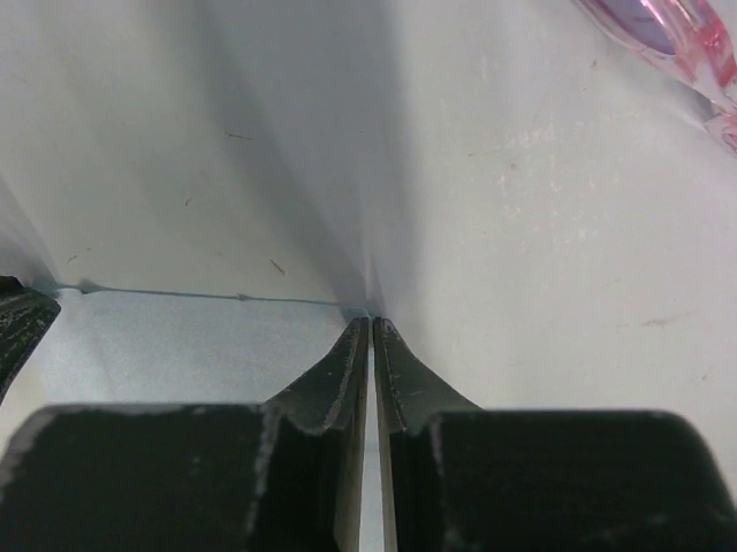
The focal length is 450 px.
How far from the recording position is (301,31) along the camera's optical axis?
4.58 inches

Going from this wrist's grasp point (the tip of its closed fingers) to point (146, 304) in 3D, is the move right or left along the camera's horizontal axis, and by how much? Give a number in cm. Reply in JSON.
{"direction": "left", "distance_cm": 7.8}

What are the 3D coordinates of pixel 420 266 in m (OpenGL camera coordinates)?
(0.015, 0.004, -0.143)

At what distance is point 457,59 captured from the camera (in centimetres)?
11.7

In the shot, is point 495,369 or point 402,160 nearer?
point 402,160

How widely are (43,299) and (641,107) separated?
19.1 cm

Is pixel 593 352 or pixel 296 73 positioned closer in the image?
pixel 296 73

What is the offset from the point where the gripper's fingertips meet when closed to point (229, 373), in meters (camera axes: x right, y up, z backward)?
(-0.052, -0.018, -0.018)

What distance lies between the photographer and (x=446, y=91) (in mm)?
120

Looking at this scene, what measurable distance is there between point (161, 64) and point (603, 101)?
12.0 cm

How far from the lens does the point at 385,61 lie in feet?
0.39

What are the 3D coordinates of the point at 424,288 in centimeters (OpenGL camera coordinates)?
(1.6, -0.3, -14.6)

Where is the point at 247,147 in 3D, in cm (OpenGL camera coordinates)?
(-3.7, 3.8, -13.1)

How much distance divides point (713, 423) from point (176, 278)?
0.20 metres

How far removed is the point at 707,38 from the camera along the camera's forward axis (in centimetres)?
7.5

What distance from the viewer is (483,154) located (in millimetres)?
127

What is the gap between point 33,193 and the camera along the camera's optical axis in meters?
0.14

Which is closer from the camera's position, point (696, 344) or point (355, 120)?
point (355, 120)

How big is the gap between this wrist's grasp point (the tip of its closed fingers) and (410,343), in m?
0.02

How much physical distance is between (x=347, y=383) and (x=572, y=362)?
9.5 cm

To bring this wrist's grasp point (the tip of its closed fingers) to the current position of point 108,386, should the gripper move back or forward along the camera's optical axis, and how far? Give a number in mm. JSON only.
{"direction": "forward", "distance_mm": 26}

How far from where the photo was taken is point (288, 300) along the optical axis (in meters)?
0.15

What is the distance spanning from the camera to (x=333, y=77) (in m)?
0.12

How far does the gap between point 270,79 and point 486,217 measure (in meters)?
0.07
